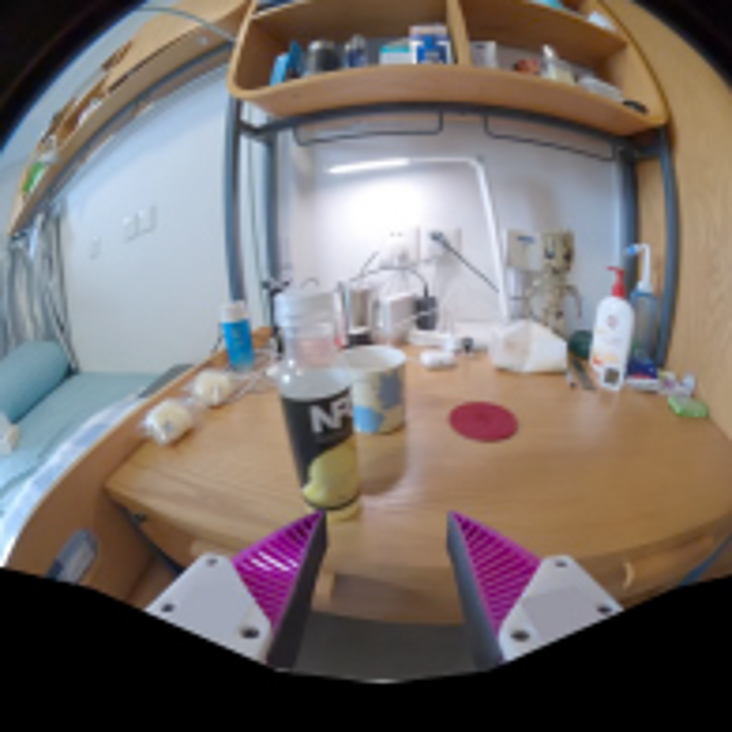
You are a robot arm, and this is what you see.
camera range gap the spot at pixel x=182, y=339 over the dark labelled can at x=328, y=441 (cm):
70.4
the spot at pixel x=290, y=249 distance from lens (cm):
75.4
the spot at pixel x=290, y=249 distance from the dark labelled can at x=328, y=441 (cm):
63.8
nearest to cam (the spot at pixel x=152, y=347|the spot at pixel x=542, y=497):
spot at pixel x=542, y=497
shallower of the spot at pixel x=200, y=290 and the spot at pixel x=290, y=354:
spot at pixel x=290, y=354
